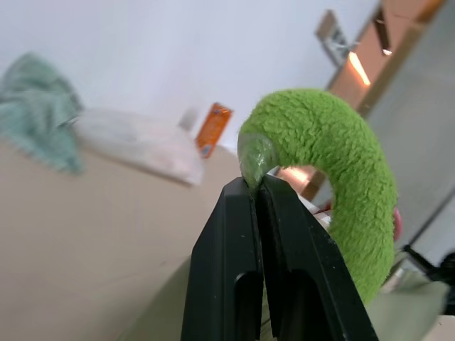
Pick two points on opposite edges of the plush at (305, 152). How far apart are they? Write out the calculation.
Actual span ≈ 6.6 cm
Edge pixels: (258, 104), (393, 241)
Span in pixels = √((393 − 258)² + (241 − 104)²) = 192 px
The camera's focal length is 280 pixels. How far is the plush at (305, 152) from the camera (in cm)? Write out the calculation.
Distance = focal length × actual span ÷ span in pixels = 280 × 6.6 ÷ 192 = 9.6 cm
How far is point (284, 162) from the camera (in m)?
0.097
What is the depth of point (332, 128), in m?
0.093
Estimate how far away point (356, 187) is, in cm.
9.4
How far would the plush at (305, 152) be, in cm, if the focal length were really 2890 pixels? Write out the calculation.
Distance = focal length × actual span ÷ span in pixels = 2890 × 6.6 ÷ 192 = 99.3 cm
